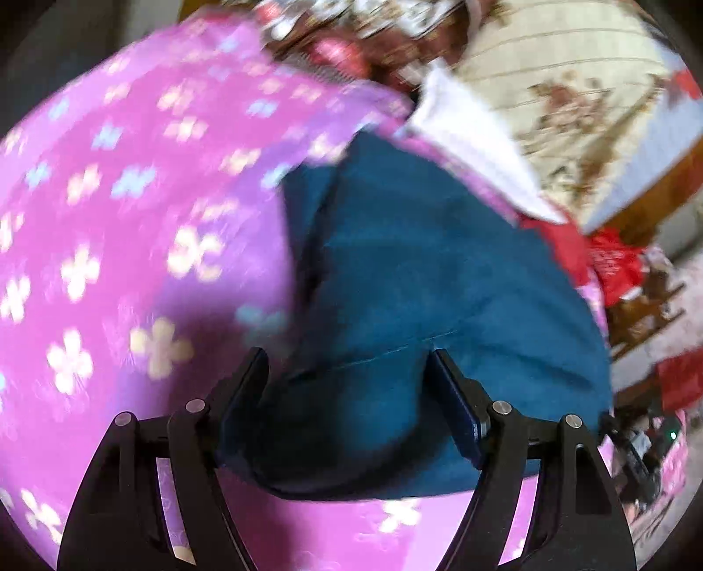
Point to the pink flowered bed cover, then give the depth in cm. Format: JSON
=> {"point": [132, 198], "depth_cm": 16.2}
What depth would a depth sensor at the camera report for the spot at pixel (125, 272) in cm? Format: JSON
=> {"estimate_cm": 14.1}
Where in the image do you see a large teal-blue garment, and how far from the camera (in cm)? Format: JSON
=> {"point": [422, 272], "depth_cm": 13.3}
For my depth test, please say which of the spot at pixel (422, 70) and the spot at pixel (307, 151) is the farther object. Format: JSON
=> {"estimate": "spot at pixel (422, 70)"}
